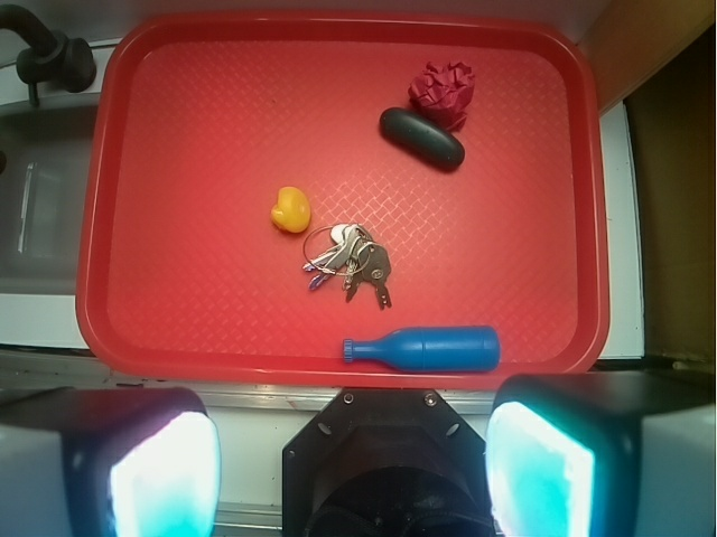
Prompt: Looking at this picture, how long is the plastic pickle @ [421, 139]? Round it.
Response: My estimate is 7 cm.

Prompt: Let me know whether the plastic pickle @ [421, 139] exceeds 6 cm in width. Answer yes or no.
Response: No.

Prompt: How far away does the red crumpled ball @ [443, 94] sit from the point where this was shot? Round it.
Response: Estimated at 28 cm.

